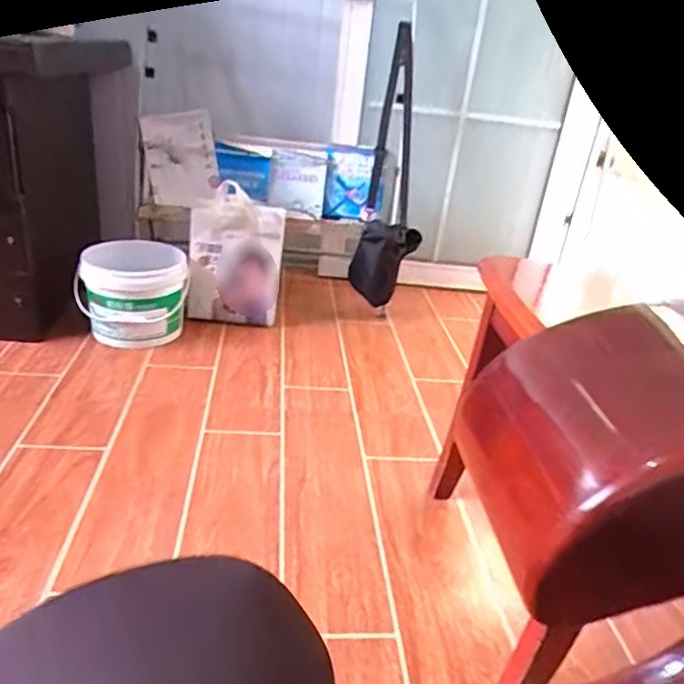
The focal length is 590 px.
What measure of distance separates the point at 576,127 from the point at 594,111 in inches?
2.84

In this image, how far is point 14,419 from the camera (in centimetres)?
103.5

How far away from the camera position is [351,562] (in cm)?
84.1

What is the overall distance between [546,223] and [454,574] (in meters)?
1.271

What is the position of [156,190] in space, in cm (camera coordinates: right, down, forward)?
(-44.2, -36.2, 139.9)

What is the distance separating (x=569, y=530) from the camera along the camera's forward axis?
18.7 centimetres

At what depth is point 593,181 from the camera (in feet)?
5.833

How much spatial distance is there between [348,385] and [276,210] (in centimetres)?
43.7

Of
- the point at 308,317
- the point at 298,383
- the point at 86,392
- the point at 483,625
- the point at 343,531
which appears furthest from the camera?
the point at 308,317

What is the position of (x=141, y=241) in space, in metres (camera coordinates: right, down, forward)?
(-0.485, -0.243, 1.418)

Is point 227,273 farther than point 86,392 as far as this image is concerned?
Yes

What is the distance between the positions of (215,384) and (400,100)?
845mm

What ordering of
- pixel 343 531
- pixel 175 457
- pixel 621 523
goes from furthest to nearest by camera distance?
pixel 175 457 → pixel 343 531 → pixel 621 523

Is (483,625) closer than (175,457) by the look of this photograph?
Yes

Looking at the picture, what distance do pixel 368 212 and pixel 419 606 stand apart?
1.013 metres

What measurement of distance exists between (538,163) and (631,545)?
2.333 metres

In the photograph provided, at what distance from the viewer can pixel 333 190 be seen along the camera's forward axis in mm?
1506

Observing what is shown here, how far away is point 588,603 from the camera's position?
202mm

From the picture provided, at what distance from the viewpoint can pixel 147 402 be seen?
1153mm

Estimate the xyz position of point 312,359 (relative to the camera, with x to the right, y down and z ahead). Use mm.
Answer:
(-69, 41, 1369)

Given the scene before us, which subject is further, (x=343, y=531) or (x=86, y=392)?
(x=86, y=392)

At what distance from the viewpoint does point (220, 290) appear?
56.61 inches

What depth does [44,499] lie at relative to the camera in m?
0.899
